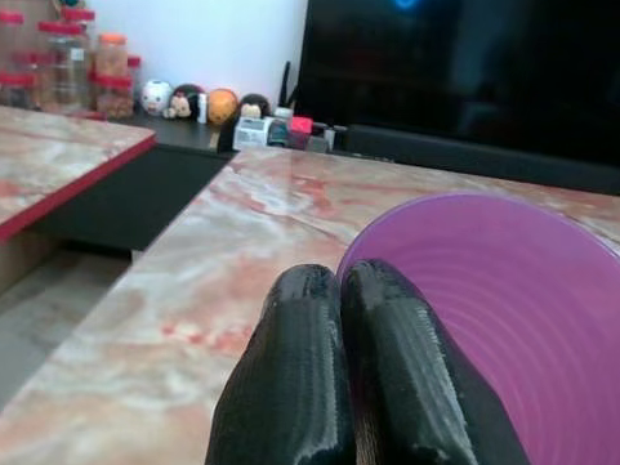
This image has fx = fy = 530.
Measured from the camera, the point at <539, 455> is 0.13m away.
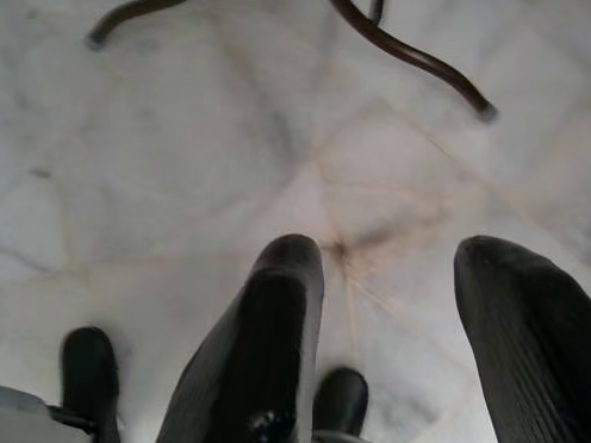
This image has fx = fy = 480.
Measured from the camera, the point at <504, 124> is 0.75m away.
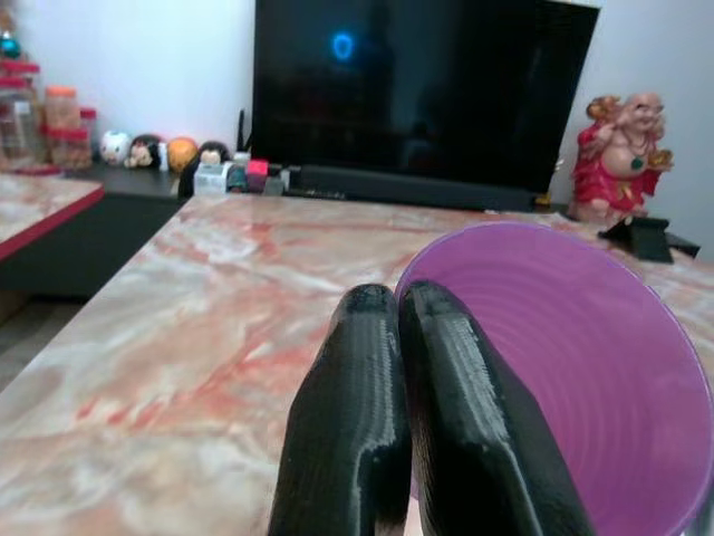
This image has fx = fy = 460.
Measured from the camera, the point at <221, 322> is 0.43m away.
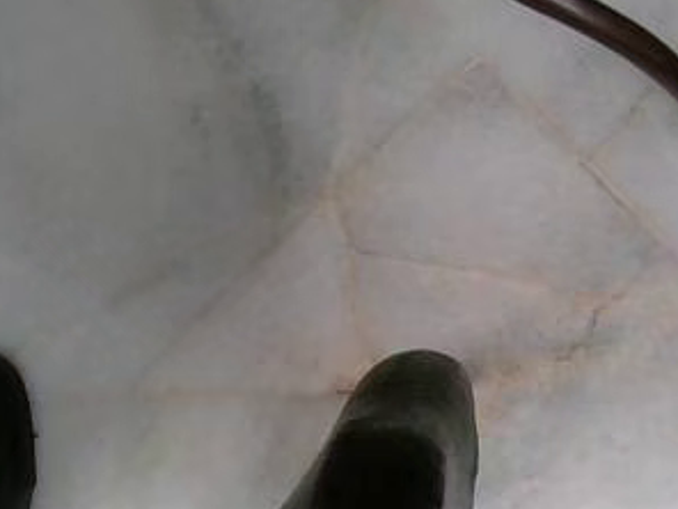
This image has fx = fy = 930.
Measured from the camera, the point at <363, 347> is 0.64m away.
